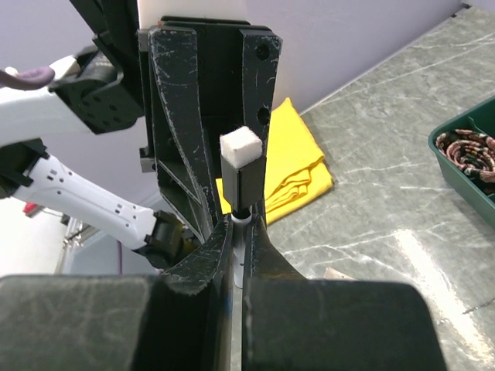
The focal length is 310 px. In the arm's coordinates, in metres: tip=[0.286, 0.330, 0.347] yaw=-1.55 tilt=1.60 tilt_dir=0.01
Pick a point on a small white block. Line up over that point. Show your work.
Small white block: at (241, 146)
Going straight down, the gripper lands at: (393, 359)
Error right in the picture ≈ 0.031 m, ignoring height (the point only appears left of the landing spot because of the viewpoint)
Error up in the picture ≈ -0.010 m, ignoring height (the point only appears above the landing spot because of the viewpoint)
Picture right, in the arm's axes = (cos(yaw), sin(yaw)) = (cos(-1.55), sin(-1.55)) = (0.021, -1.000)
Picture up, in the arm's axes = (-sin(yaw), cos(yaw)) = (1.000, 0.021)
Move = error right · picture right + error up · picture up = 0.031 · (0.021, -1.000) + (-0.010) · (1.000, 0.021) = (-0.009, -0.031) m
Goal = tip + move = (0.286, 0.330) + (-0.009, -0.031) = (0.277, 0.299) m
Length of the move = √((-0.009)² + (-0.031)²) = 0.032 m
Lined up to begin with (within 0.02 m)? 0.032 ≥ 0.02, so no
